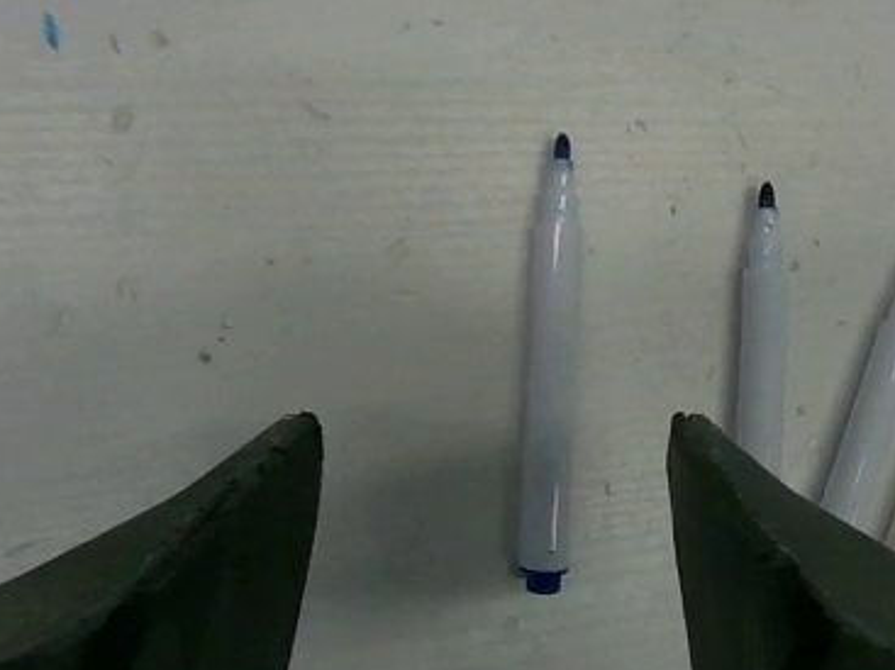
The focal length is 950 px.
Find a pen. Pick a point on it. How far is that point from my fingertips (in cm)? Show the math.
Where the fingertips would meet: at (509, 433), depth ≈ 14.8 cm
Pen: at (554, 237), depth ≈ 18.8 cm
Ahead = object depth - fingertip depth = 18.8 - 14.8 = 4.0 cm
Right of the fingertips ≈ 0.7 cm
Down from the fingertips ≈ -3.2 cm
Straight-line distance = √(ahead² + right² + down²) = √(4.0² + 0.7² + (-3.2)²) = 5.2 cm
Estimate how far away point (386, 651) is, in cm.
18.2
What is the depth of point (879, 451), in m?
0.201
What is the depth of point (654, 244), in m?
0.193
